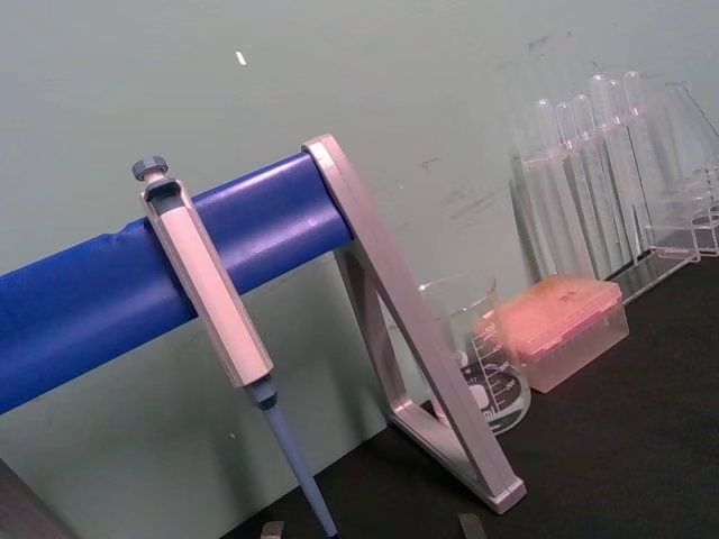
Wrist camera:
(1) Which sits closer to the camera, point (539, 225) or point (32, 426), in this frame?
Solution: point (32, 426)
(2) Point (162, 261) — depth (centimeters)? No need to be exact.
Solution: 24
(3) At what distance from the camera does point (340, 194) appear (centimeters)? No need to be exact.
Solution: 28
(4) What's the depth of point (545, 462) in this frame (centimeters)? No need to be exact.
Solution: 36
(5) Could you work out the distance between point (32, 426) and point (539, 225) (centimeters)? No need to be exact.
Solution: 56
(6) Checking: how far is point (340, 194) from point (545, 462) (centimeters)? No need to be exact.
Solution: 28
(7) In this picture, how far from the camera is point (652, 345) (centimeters)? No need to be exact.
Solution: 44
